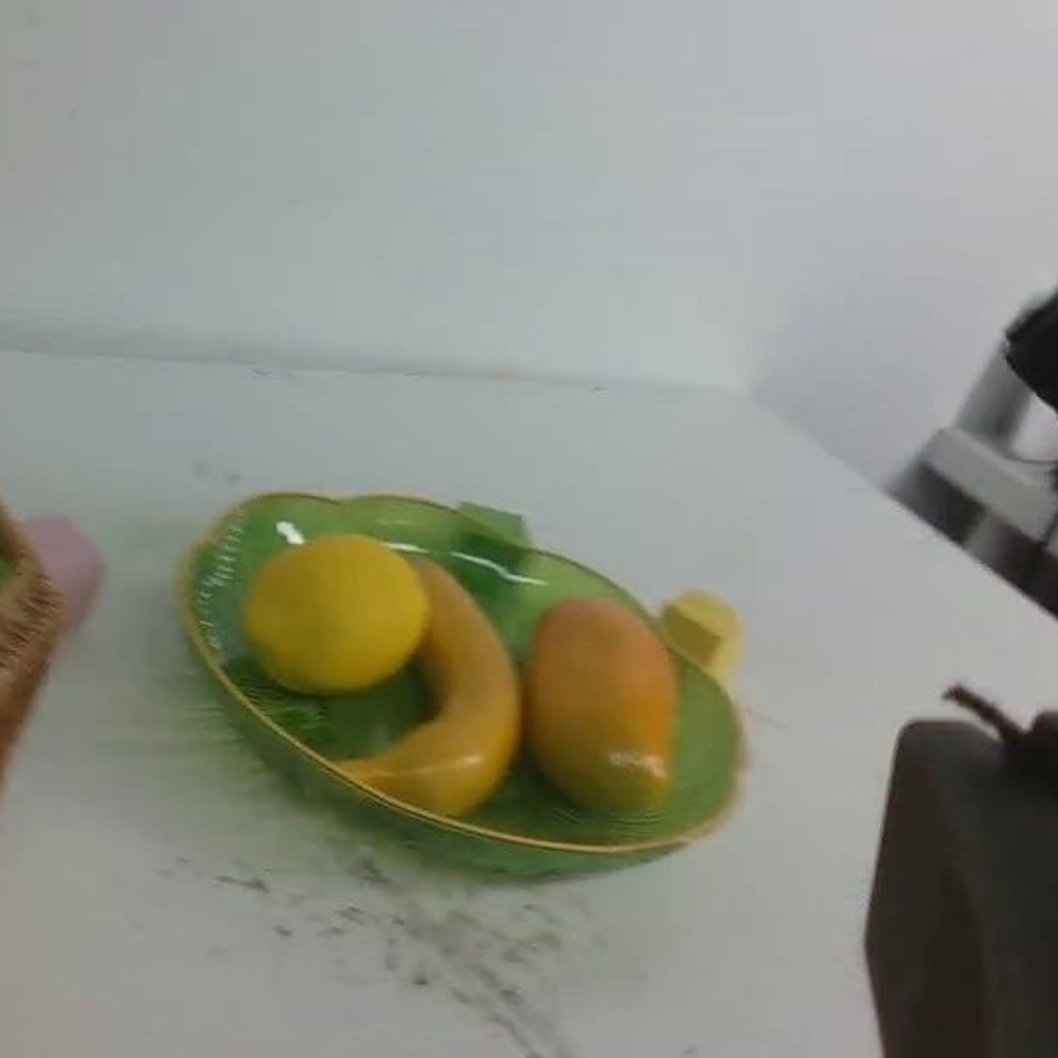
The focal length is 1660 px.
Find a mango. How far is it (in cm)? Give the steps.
Position in the image: (603, 684)
Endpoints: (526, 707), (676, 707)
Span in pixels = 676 - 526 = 150 px
Actual span ≈ 5.8 cm
Depth = focal length × actual span / span in pixels = 1660 × 5.8 / 150 = 64.2 cm
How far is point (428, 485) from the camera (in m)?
0.880
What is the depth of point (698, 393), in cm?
116.4
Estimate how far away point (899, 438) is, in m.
1.279
